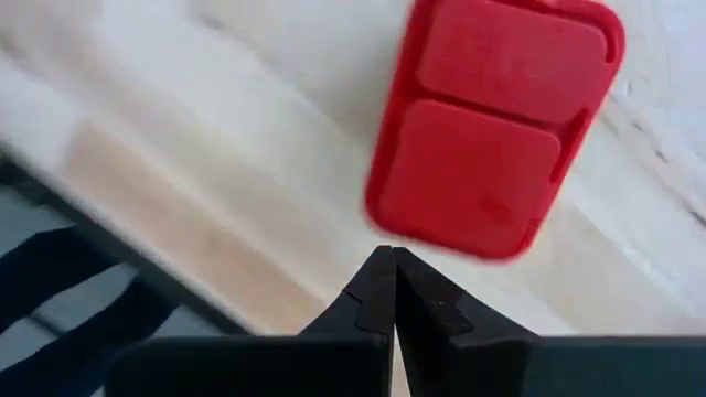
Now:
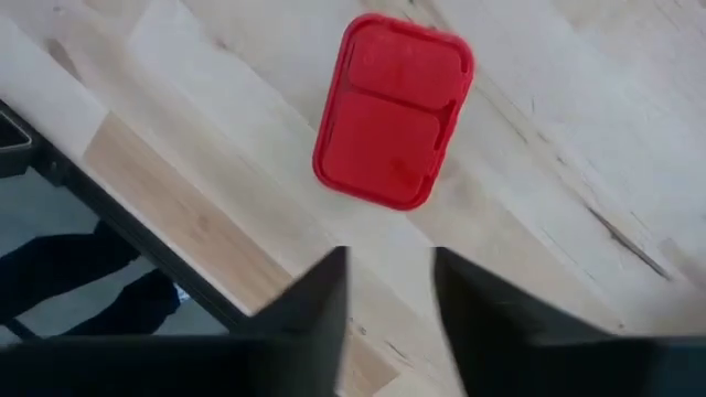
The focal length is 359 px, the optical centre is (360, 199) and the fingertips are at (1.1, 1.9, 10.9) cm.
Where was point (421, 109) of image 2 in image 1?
[532, 123]
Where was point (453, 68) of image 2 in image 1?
[592, 58]
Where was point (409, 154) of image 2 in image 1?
[511, 191]
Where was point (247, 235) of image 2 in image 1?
[267, 258]
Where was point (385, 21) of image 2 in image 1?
out of view
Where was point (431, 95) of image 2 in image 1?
[552, 102]
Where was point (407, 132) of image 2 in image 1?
[509, 159]
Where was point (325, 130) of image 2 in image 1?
[383, 156]
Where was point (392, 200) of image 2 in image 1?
[481, 251]
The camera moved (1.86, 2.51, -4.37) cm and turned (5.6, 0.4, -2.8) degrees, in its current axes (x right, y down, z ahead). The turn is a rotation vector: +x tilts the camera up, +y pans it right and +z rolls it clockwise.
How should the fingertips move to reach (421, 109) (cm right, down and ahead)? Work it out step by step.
In image 1: (532, 123)
Lens distortion: small
Corrected for the turn = (532, 123) rotated by (-5.6, -0.4, 2.8) degrees = (529, 167)
Shift in x = 529 − 421 = 108 px
Pixels from centre = 529 − 360 = 169 px
Depth = (focal length × move right − pixels from centre × move ahead) ÷ shift = (359 × 1.86 − 169 × (-4.37)) ÷ 108 = (667.74 − (-738.53)) ÷ 108 = 1406.27 ÷ 108 = 13.0 cm
Right of the camera = (x − centre x) × depth ÷ focal length = (421 − 360) × 13.0 ÷ 359 = 2.2 cm
Down from the camera = (y − centre y) × depth ÷ focal length = (109 − 199) × 13.0 ÷ 359 = -3.3 cm
From the fingertips = (right, down, depth) − fingertips = (2.2, -3.3, 13.0) − (1.1, 1.9, 10.9) = (1.1, -5.2, 2.1) cm
Would closing now pinch that exact spot? no
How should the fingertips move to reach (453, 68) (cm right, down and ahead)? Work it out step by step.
In image 1: (592, 58)
Lens distortion: small
Corrected for the turn = (592, 58) rotated by (-5.6, -0.4, 2.8) degrees = (587, 108)
Shift in x = 587 − 453 = 134 px
Pixels from centre = 587 − 360 = 227 px
Depth = (focal length × move right − pixels from centre × move ahead) ÷ shift = (359 × 1.86 − 227 × (-4.37)) ÷ 134 = (667.74 − (-991.99)) ÷ 134 = 1659.73 ÷ 134 = 12.4 cm
Right of the camera = (x − centre x) × depth ÷ focal length = (453 − 360) × 12.4 ÷ 359 = 3.2 cm
Down from the camera = (y − centre y) × depth ÷ focal length = (68 − 199) × 12.4 ÷ 359 = -4.5 cm
From the fingertips = (right, down, depth) − fingertips = (3.2, -4.5, 12.4) − (1.1, 1.9, 10.9) = (2.1, -6.4, 1.5) cm
Would closing now pinch that exact spot? no
